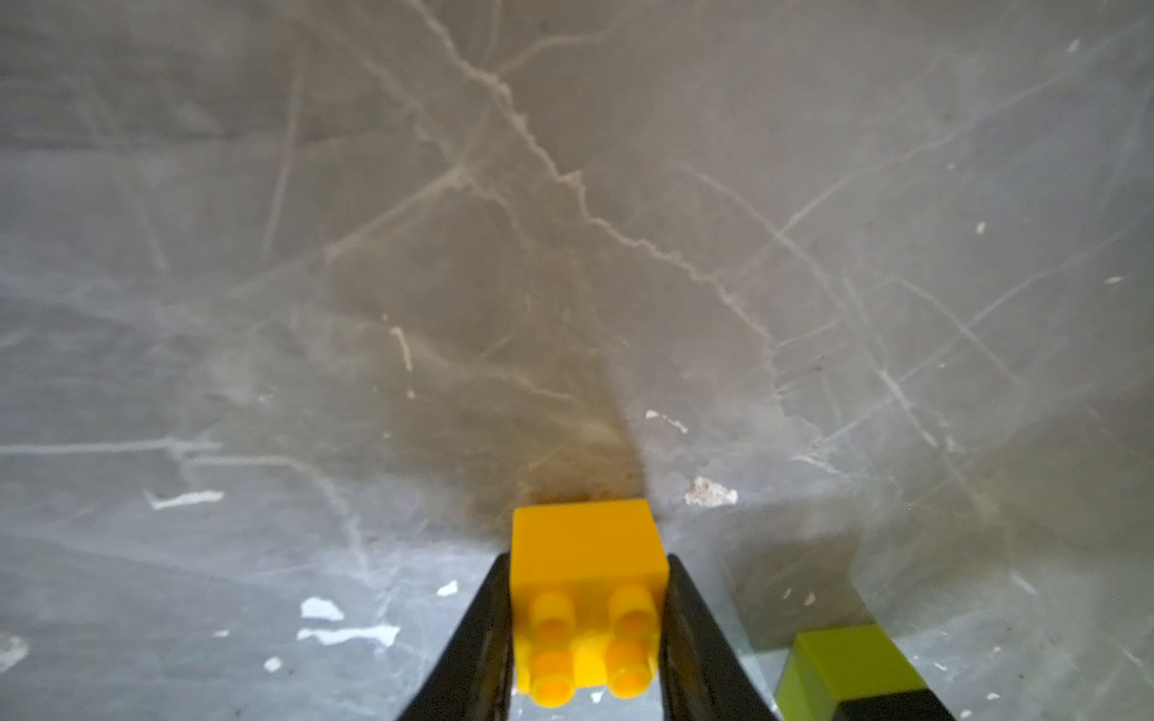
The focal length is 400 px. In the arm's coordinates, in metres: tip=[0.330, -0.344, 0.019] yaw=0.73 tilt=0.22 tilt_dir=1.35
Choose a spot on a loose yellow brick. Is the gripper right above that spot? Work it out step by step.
Loose yellow brick: at (586, 536)
Spot straight below the gripper: (580, 580)
Gap right in the image ≈ 0.001 m
Gap up in the image ≈ 0.013 m
Image right, in the arm's axes = (cos(yaw), sin(yaw)) = (cos(0.73), sin(0.73)) = (0.745, 0.667)
Image up, in the arm's axes = (-sin(yaw), cos(yaw)) = (-0.667, 0.745)
Move = gap right × image right + gap up × image up = 0.001 × (0.745, 0.667) + 0.013 × (-0.667, 0.745) = (-0.008, 0.010) m
Goal = tip + move = (0.330, -0.344) + (-0.008, 0.010) = (0.322, -0.334) m
Distance to move = √((-0.008)² + 0.010²) = 0.013 m
Lined up (within 0.02 m)? 0.013 < 0.02, so yes
